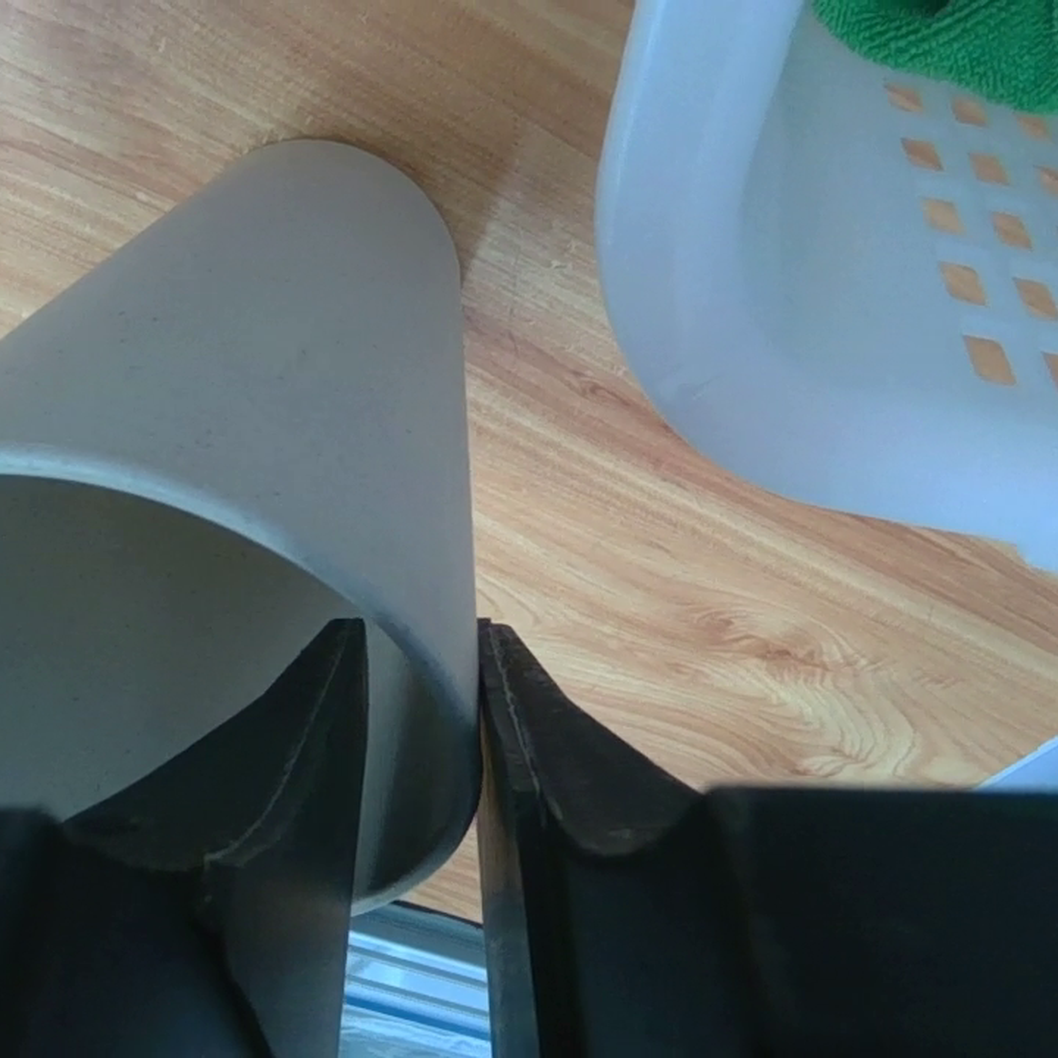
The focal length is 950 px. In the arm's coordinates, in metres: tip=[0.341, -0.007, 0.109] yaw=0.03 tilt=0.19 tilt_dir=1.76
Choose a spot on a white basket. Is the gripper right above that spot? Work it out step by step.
White basket: at (923, 332)
Going straight down, the gripper lands at: (413, 634)
Error right in the picture ≈ 0.062 m
Error up in the picture ≈ 0.053 m
Picture right, in the arm's axes = (cos(yaw), sin(yaw)) = (cos(0.03), sin(0.03)) = (1.000, 0.030)
Picture up, in the arm's axes = (-sin(yaw), cos(yaw)) = (-0.030, 1.000)
Move = error right × picture right + error up × picture up = 0.062 × (1.000, 0.030) + 0.053 × (-0.030, 1.000) = (0.060, 0.055) m
New position = tip + move = (0.341, -0.007) + (0.060, 0.055) = (0.401, 0.048) m
Length of the move = √(0.060² + 0.055²) = 0.081 m
Lined up (within 0.02 m)? 0.081 ≥ 0.02, so no
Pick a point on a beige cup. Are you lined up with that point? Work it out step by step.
Beige cup: at (218, 376)
Going straight down, the gripper lands at: (413, 634)
Error right in the picture ≈ -0.020 m
Error up in the picture ≈ 0.054 m
Picture right, in the arm's axes = (cos(yaw), sin(yaw)) = (cos(0.03), sin(0.03)) = (1.000, 0.030)
Picture up, in the arm's axes = (-sin(yaw), cos(yaw)) = (-0.030, 1.000)
Move = error right × picture right + error up × picture up = -0.020 × (1.000, 0.030) + 0.054 × (-0.030, 1.000) = (-0.022, 0.053) m
New position = tip + move = (0.341, -0.007) + (-0.022, 0.053) = (0.319, 0.046) m
Length of the move = √((-0.022)² + 0.053²) = 0.057 m
Lined up (within 0.02 m)? 0.057 ≥ 0.02, so no
